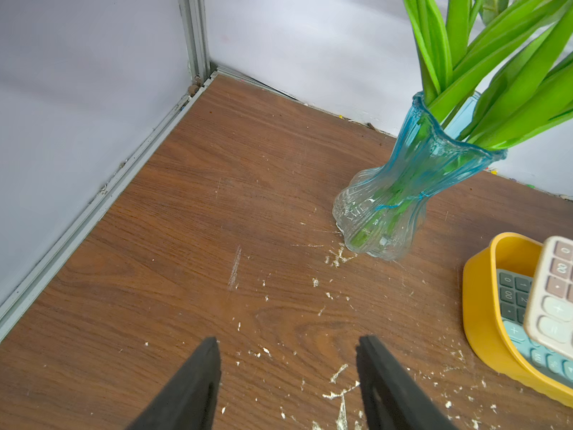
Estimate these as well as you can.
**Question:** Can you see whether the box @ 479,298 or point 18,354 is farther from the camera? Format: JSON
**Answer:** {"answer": "box @ 479,298"}

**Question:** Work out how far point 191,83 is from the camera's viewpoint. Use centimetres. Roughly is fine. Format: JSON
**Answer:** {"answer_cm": 48}

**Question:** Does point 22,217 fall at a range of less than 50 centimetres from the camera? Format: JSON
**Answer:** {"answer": true}

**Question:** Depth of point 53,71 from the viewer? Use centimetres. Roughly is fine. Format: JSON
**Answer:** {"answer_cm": 25}

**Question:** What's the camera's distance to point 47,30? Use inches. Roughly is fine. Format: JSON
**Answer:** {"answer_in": 9}

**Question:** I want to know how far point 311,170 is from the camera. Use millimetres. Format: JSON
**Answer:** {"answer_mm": 399}

